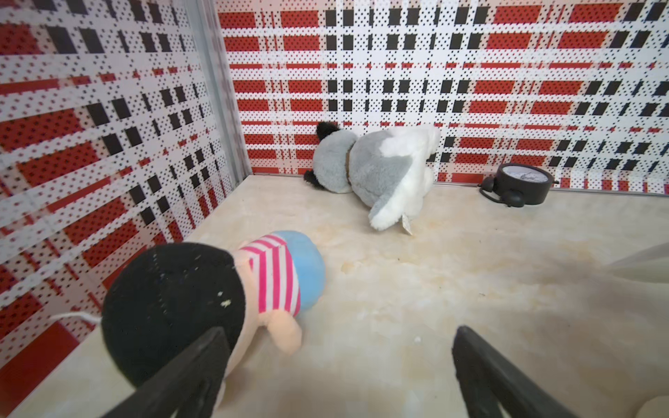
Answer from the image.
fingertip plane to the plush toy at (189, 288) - 0.064 meters
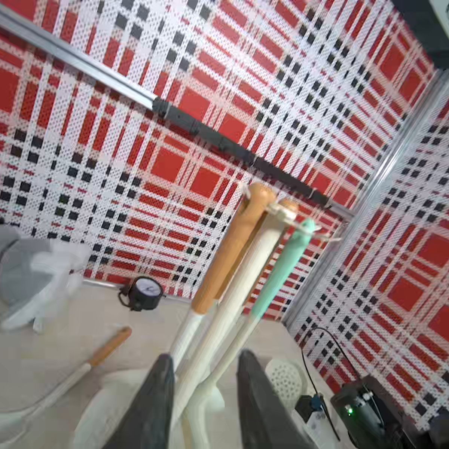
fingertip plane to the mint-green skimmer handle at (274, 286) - 0.138 meters
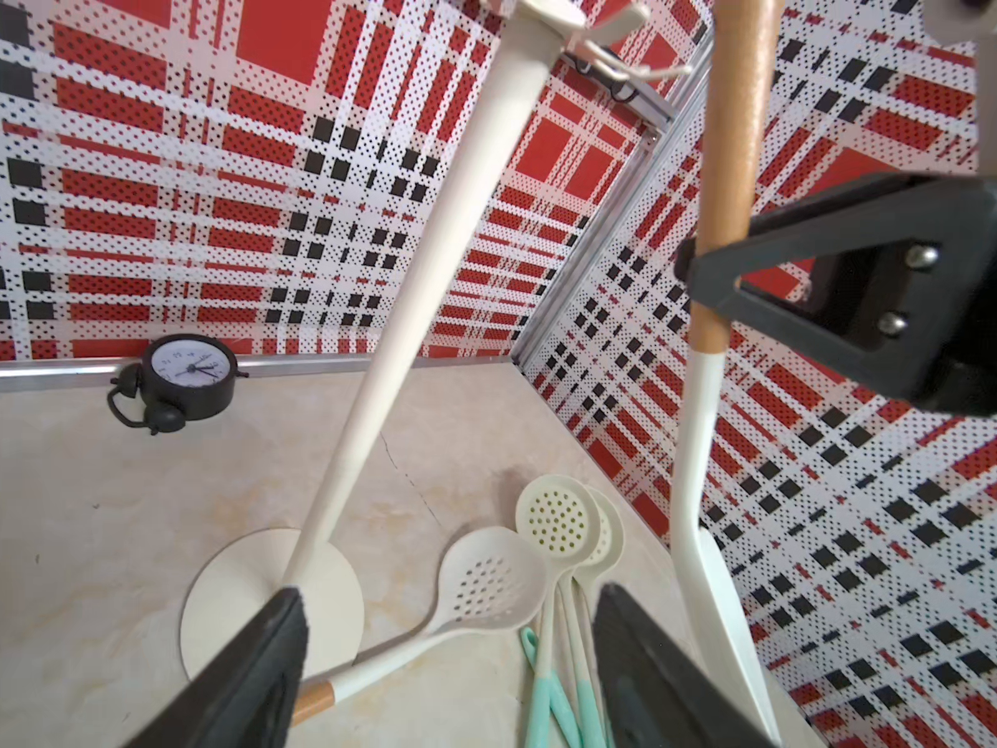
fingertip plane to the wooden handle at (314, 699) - 0.109 meters
